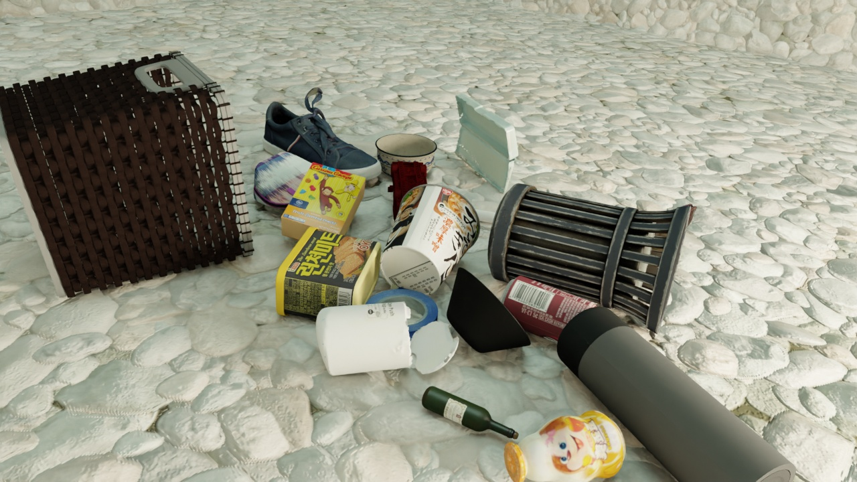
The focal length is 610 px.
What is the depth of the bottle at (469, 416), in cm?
63.4
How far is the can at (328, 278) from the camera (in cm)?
79.8
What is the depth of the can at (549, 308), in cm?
76.3
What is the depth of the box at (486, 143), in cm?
116.2
